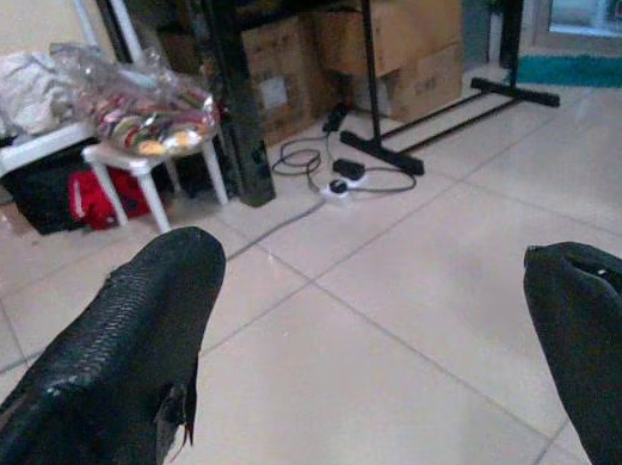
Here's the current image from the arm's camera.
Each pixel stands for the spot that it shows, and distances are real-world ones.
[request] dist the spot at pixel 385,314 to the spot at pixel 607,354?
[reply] 907 millimeters
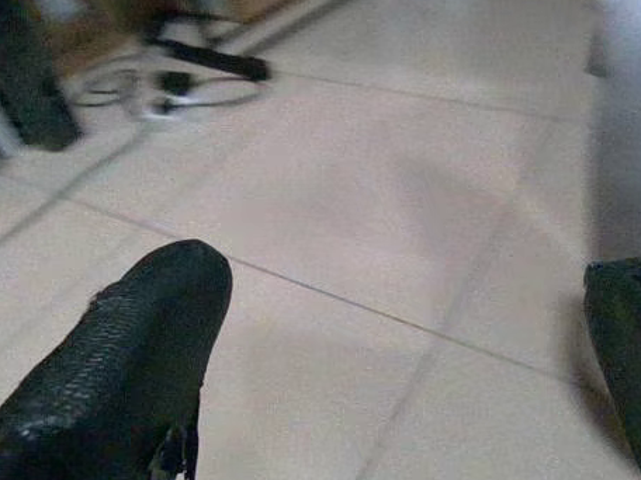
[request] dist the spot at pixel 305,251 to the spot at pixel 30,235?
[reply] 500 millimeters
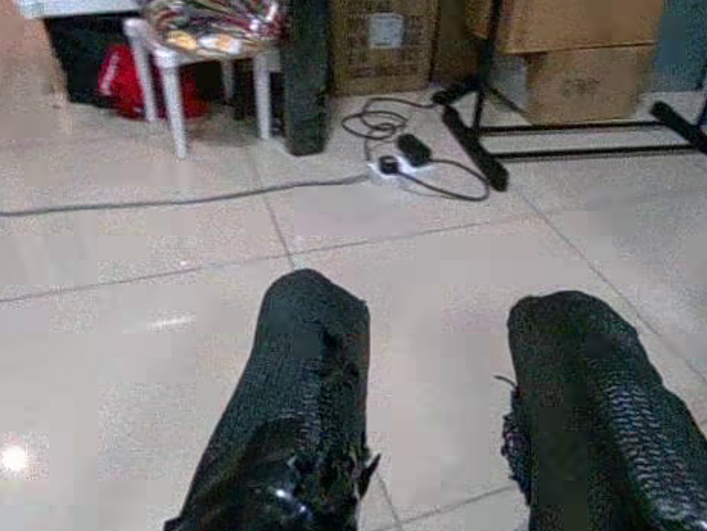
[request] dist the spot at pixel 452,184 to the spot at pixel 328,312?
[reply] 1291 millimeters
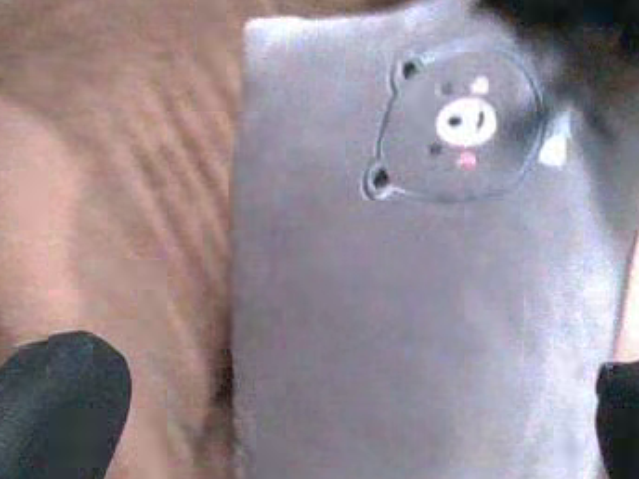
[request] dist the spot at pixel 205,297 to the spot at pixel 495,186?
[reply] 313 millimeters
